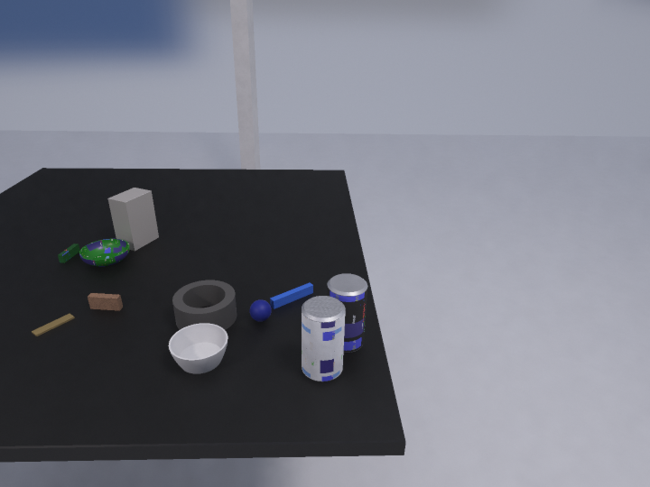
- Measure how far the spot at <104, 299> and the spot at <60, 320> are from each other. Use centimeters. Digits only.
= 8.1
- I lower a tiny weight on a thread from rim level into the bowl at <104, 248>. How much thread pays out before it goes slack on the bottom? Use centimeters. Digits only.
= 2.6
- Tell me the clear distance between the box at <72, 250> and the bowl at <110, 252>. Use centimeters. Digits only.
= 3.3
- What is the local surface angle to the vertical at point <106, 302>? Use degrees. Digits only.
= 1
